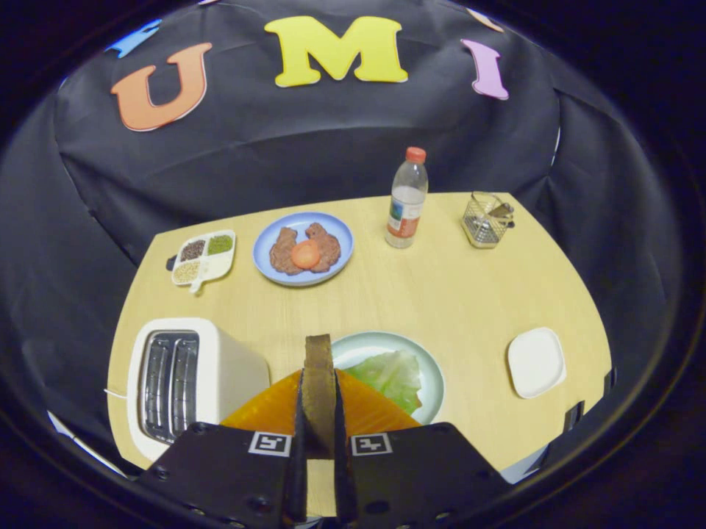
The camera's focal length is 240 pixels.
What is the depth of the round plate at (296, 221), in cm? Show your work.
True span: about 20.6 cm
Opposite edges: (253, 249), (352, 249)
Span in the image = 352 - 253 = 99 px
Distance = focal length * true span / span in the image = 240 * 20.6 / 99 = 49.9 cm
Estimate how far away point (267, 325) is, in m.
0.391
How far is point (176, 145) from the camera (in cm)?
46.6
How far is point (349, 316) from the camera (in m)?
0.390
